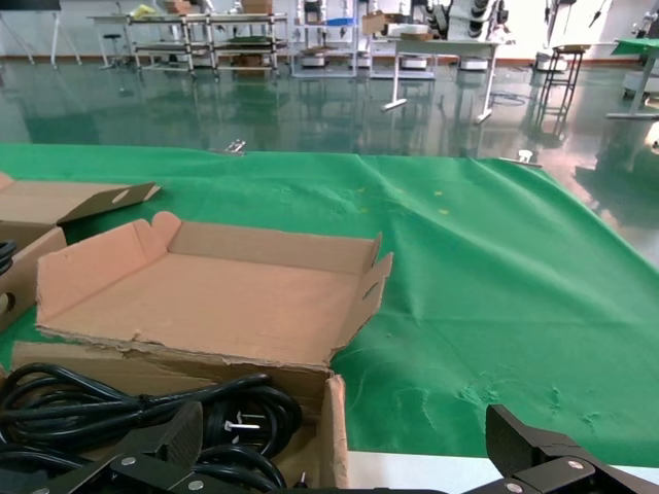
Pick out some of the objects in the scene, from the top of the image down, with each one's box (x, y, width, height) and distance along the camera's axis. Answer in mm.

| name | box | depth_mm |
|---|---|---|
| metal shelf cart | [290, 0, 69, 78] | 4722 |
| white table | [0, 7, 81, 62] | 5005 |
| open cardboard box | [362, 10, 25, 25] | 3027 |
| white table | [88, 13, 42, 56] | 4854 |
| metal shelf cart | [208, 13, 80, 62] | 4577 |
| metal shelf cart | [128, 14, 87, 63] | 4829 |
| white table | [382, 39, 117, 84] | 2705 |
| black stool | [541, 44, 49, 66] | 3704 |
| green tablecloth | [0, 145, 659, 321] | 392 |
| open cardboard box | [0, 173, 158, 158] | 426 |
| open cardboard box | [14, 212, 378, 275] | 346 |
| black power cable | [0, 240, 18, 36] | 335 |
| black power cable | [0, 363, 302, 129] | 244 |
| white table | [348, 451, 311, 43] | 241 |

